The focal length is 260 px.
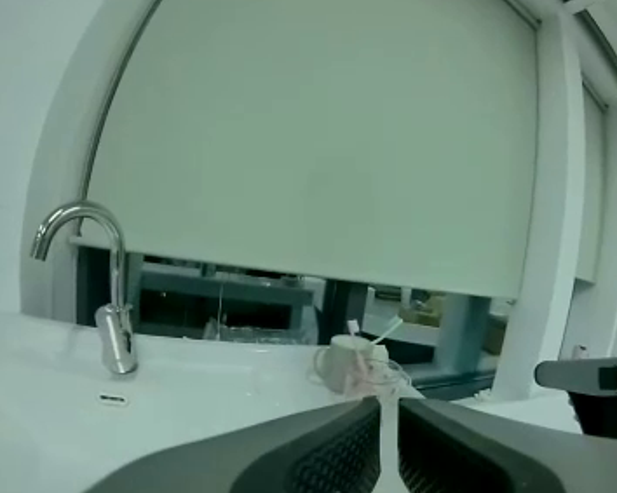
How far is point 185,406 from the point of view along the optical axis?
0.35 m

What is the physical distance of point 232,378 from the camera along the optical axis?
44.1 centimetres

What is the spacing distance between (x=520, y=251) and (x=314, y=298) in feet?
3.34

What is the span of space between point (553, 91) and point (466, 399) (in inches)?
65.11

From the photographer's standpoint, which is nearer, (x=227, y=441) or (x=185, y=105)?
(x=227, y=441)

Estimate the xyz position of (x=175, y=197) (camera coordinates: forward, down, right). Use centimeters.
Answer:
(65.3, -12.1, -32.9)

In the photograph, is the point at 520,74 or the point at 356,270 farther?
the point at 520,74

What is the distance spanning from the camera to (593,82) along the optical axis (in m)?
1.05

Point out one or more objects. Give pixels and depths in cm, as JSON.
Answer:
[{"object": "cup", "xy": [347, 364], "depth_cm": 42.4}]

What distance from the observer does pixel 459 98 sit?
82.7 cm

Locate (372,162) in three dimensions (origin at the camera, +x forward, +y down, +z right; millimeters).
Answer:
(757, -252, 179)

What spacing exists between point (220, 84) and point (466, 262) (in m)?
0.96

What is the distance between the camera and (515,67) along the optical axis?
0.91 metres

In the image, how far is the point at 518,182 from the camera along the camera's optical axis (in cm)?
91.1

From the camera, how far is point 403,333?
1564mm

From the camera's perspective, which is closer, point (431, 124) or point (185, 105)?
point (185, 105)

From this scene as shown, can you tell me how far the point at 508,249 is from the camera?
90.1 cm

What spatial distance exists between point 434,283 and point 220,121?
31.70 inches
